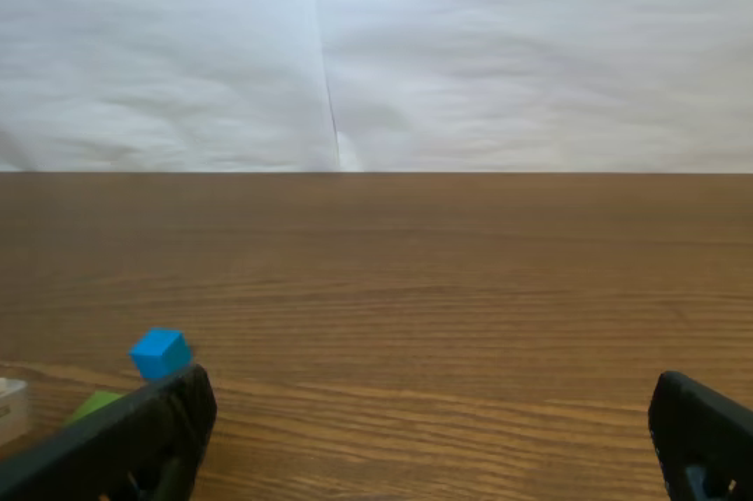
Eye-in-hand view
Operator: If the gripper's shell got scuffed by the blue cube at pixel (161, 354), which side, left or right in the camera's view, would the scuff least likely be on?
Robot: right
Operator: If the small white box at pixel (6, 407) were pushed a little toward the left edge of the frame, would it get farther from the centre?
Robot: yes
Operator: Swinging the camera to the left, is the small white box at pixel (6, 407) lost from view later or earlier than the middle of the current shot?
Robot: later
